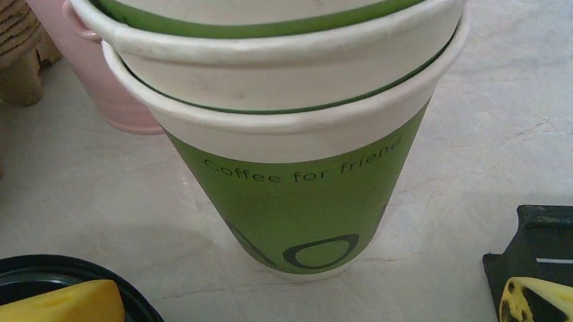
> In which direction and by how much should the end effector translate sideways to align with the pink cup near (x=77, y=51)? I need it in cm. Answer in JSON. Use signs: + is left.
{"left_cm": 11.1}
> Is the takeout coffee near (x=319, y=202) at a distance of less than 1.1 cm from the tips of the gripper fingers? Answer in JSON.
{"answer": false}
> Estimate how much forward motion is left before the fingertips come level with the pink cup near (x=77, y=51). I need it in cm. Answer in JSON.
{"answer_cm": 11.7}
